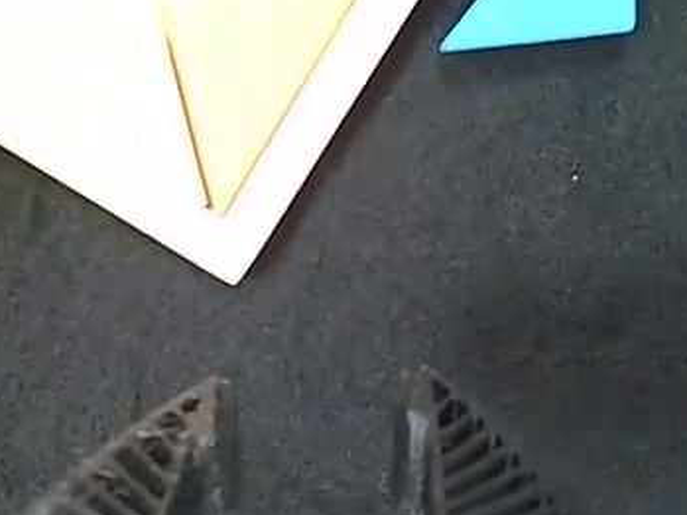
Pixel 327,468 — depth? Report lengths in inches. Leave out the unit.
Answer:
7.5
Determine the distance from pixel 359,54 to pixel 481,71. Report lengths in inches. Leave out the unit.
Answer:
0.9
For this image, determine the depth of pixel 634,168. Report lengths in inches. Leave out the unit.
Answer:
7.1
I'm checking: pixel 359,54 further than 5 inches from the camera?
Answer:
yes
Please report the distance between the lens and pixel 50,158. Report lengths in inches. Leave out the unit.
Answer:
6.7
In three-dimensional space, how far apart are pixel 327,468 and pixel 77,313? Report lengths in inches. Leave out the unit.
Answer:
2.4
